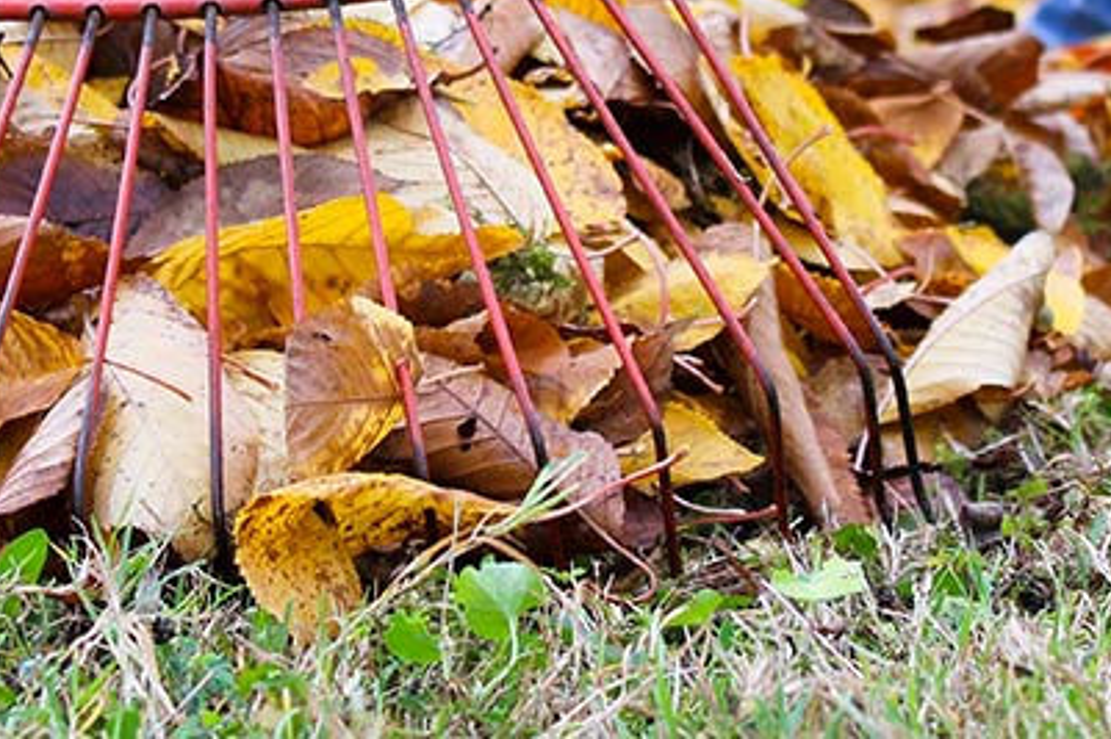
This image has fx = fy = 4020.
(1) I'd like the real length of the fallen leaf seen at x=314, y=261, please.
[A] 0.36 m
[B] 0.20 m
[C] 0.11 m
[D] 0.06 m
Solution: C
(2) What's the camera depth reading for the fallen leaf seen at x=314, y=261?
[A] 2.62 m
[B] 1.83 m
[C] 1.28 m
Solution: C
